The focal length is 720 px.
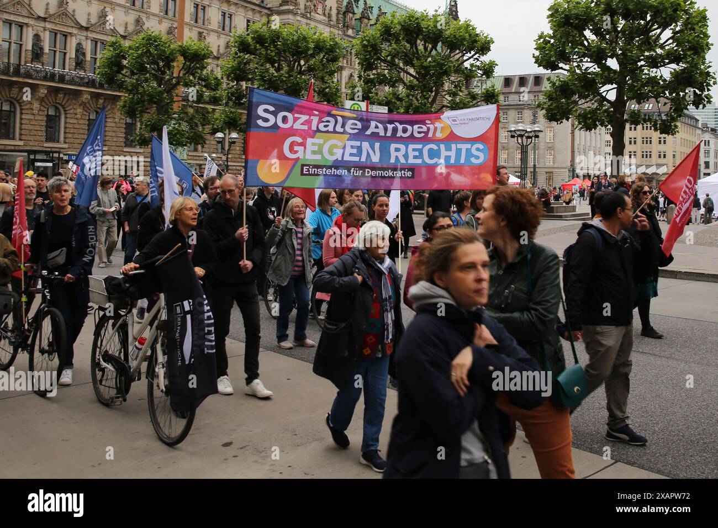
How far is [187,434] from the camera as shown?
5.07 meters

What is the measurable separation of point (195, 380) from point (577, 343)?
525cm

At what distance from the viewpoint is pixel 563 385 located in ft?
10.7

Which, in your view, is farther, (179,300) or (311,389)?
(311,389)

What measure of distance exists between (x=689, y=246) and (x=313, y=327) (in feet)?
47.9

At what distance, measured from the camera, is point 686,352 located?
813 cm

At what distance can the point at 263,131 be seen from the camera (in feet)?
21.8

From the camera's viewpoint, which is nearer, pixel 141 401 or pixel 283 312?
pixel 141 401

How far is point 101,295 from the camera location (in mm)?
5734

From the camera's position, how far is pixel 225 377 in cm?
646

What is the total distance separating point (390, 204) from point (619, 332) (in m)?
5.08

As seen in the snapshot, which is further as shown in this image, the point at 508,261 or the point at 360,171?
the point at 360,171

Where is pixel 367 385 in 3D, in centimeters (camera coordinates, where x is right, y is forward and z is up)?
(6, 484, -82)

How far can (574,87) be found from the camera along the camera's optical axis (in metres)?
33.5

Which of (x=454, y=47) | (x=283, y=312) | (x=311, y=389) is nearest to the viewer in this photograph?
(x=311, y=389)

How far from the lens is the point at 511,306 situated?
3691 mm

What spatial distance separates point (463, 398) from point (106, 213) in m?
14.4

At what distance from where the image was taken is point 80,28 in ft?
170

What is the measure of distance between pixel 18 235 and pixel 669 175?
725 centimetres

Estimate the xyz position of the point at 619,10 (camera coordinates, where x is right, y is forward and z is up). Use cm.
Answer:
(1183, 3256, 1153)

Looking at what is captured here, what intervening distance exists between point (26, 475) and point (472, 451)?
10.6 ft

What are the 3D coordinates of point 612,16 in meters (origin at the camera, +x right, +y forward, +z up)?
(11.65, 32.97, 11.37)
